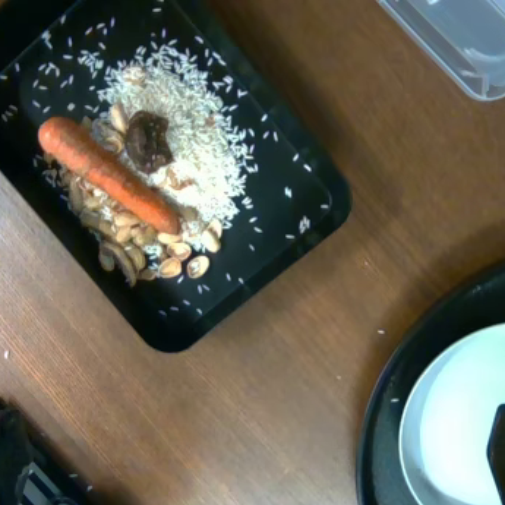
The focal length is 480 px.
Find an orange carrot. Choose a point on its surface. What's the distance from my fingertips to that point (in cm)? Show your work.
Where the fingertips would meet: pixel (259, 432), depth: about 9.5 cm
Orange carrot: pixel (68, 141), depth: about 34.0 cm
Ahead = object depth - fingertip depth = 34.0 - 9.5 = 24.5 cm
Right of the fingertips: about -13.9 cm
Down from the fingertips: about -12.2 cm
Distance = sqrt(ahead^2 + right^2 + down^2) = sqrt(24.5^2 + (-13.9)^2 + (-12.2)^2) = 30.7 cm
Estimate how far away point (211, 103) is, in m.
0.364
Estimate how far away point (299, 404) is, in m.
0.392
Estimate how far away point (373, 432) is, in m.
0.386
